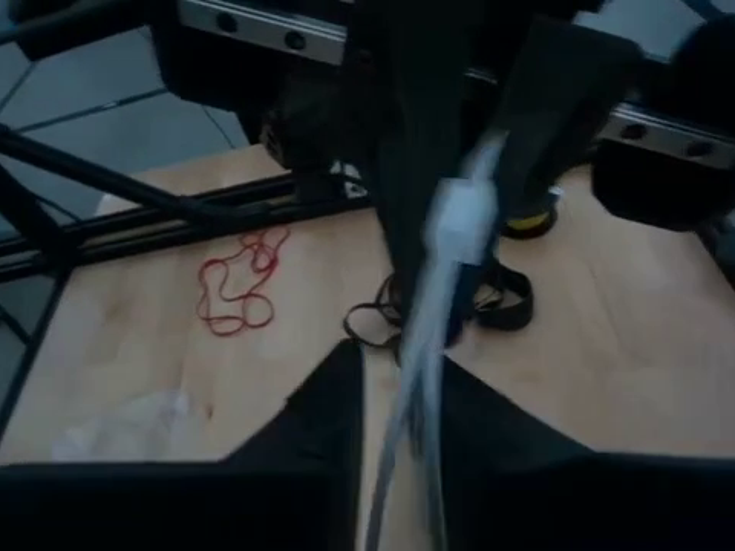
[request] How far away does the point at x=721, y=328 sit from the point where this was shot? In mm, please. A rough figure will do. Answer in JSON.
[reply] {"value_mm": 427}
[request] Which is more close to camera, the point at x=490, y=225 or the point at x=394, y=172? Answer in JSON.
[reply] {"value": "point at x=490, y=225"}
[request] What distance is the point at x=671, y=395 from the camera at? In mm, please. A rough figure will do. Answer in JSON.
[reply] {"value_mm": 400}
